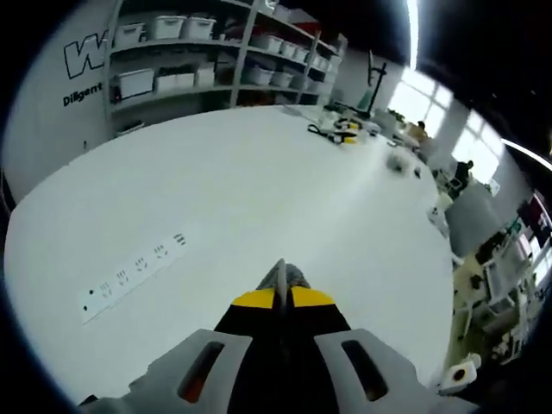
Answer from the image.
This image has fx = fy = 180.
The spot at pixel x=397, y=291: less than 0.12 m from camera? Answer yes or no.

No

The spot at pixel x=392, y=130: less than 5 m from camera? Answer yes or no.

Yes

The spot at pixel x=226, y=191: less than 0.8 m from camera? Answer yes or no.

Yes

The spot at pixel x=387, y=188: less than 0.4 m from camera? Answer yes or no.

No

